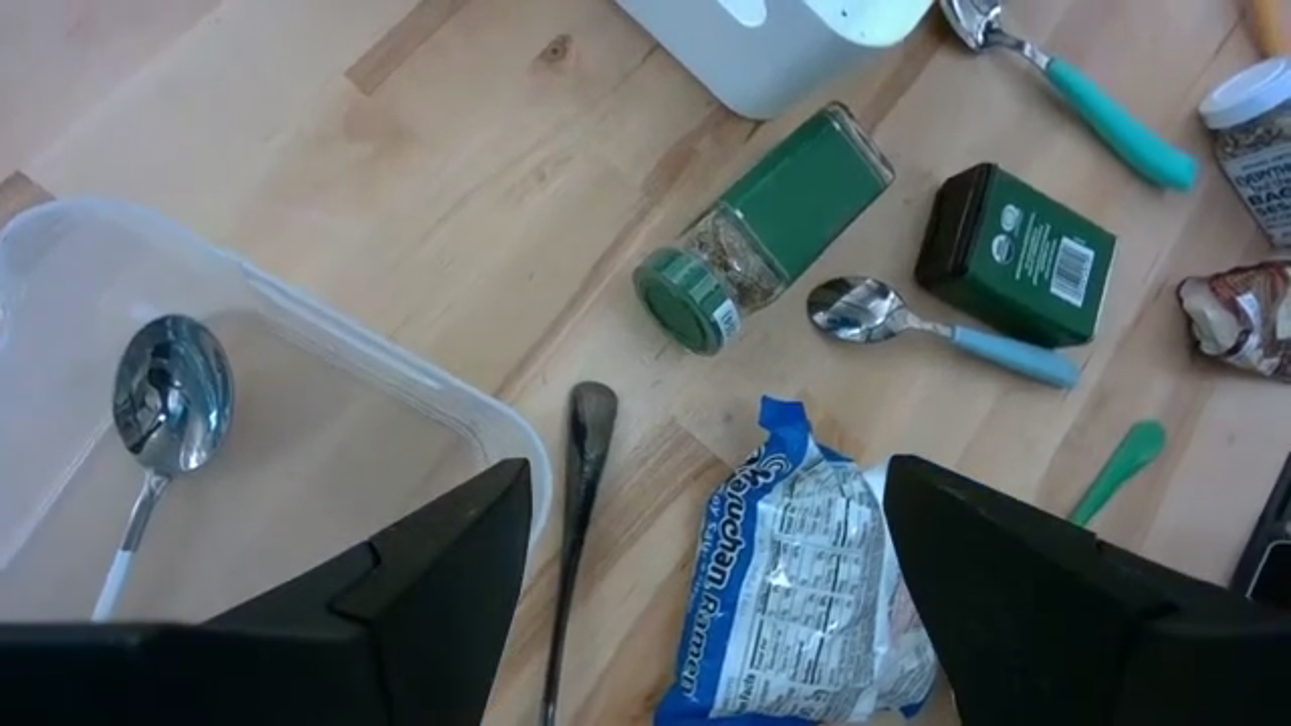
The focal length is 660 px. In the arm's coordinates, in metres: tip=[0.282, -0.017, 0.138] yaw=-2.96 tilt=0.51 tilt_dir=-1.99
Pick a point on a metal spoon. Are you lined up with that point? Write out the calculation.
Metal spoon: at (594, 402)
Going straight down, the gripper lands at: (560, 444)
Offset right in the picture ≈ 0.012 m
Offset up in the picture ≈ 0.017 m
Picture right, in the arm's axes = (cos(yaw), sin(yaw)) = (cos(-2.96), sin(-2.96)) = (-0.984, -0.181)
Picture up, in the arm's axes = (-sin(yaw), cos(yaw)) = (0.181, -0.984)
Move = offset right × picture right + offset up × picture up = 0.012 × (-0.984, -0.181) + 0.017 × (0.181, -0.984) = (-0.009, -0.019) m
Goal = tip + move = (0.282, -0.017) + (-0.009, -0.019) = (0.273, -0.036) m
Distance to move = √((-0.009)² + (-0.019)²) = 0.021 m
Lined up (within 0.02 m)? 0.021 ≥ 0.02, so no
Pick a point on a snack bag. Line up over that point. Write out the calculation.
Snack bag: at (803, 652)
Going straight down, the gripper lands at: (560, 444)
Offset right in the picture ≈ 0.079 m
Offset up in the picture ≈ -0.072 m
Picture right, in the arm's axes = (cos(yaw), sin(yaw)) = (cos(-2.96), sin(-2.96)) = (-0.984, -0.181)
Picture up, in the arm's axes = (-sin(yaw), cos(yaw)) = (0.181, -0.984)
Move = offset right × picture right + offset up × picture up = 0.079 × (-0.984, -0.181) + (-0.072) × (0.181, -0.984) = (-0.091, 0.057) m
Goal = tip + move = (0.282, -0.017) + (-0.091, 0.057) = (0.191, 0.040) m
Distance to move = √((-0.091)² + 0.057²) = 0.107 m
Lined up before the move (within 0.02 m)? 0.107 ≥ 0.02, so no
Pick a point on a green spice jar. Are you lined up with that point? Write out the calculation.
Green spice jar: at (755, 240)
Going straight down, the gripper lands at: (560, 444)
Offset right in the picture ≈ 0.064 m
Offset up in the picture ≈ 0.075 m
Picture right, in the arm's axes = (cos(yaw), sin(yaw)) = (cos(-2.96), sin(-2.96)) = (-0.984, -0.181)
Picture up, in the arm's axes = (-sin(yaw), cos(yaw)) = (0.181, -0.984)
Move = offset right × picture right + offset up × picture up = 0.064 × (-0.984, -0.181) + 0.075 × (0.181, -0.984) = (-0.049, -0.085) m
Goal = tip + move = (0.282, -0.017) + (-0.049, -0.085) = (0.233, -0.102) m
Distance to move = √((-0.049)² + (-0.085)²) = 0.098 m
Lined up (within 0.02 m)? 0.098 ≥ 0.02, so no
